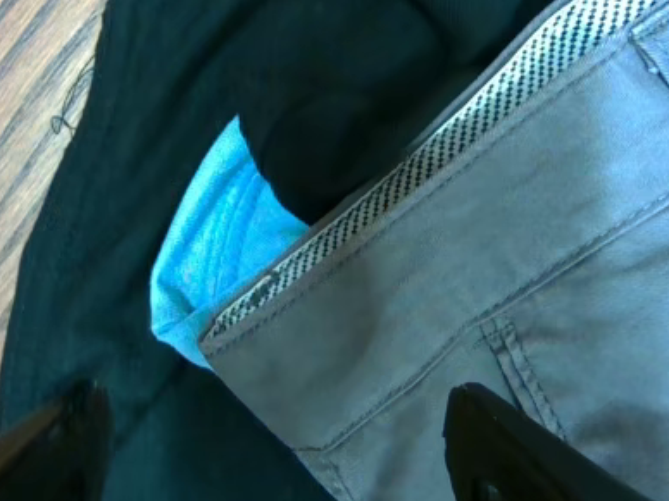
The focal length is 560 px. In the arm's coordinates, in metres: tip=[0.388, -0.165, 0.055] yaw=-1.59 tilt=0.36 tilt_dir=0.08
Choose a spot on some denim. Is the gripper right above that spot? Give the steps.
Denim: at (593, 276)
Going straight down, the gripper lands at: (282, 343)
Error right in the image ≈ 0.069 m
Error up in the image ≈ 0.018 m
Image right, in the arm's axes = (cos(yaw), sin(yaw)) = (cos(-1.59), sin(-1.59)) = (-0.019, -1.000)
Image up, in the arm's axes = (-sin(yaw), cos(yaw)) = (1.000, -0.019)
Move = error right · image right + error up · image up = 0.069 · (-0.019, -1.000) + 0.018 · (1.000, -0.019) = (0.017, -0.069) m
New position = tip + move = (0.388, -0.165) + (0.017, -0.069) = (0.405, -0.234) m
Length of the move = √(0.017² + (-0.069)²) = 0.071 m
Lined up (within 0.02 m)? 0.071 ≥ 0.02, so no
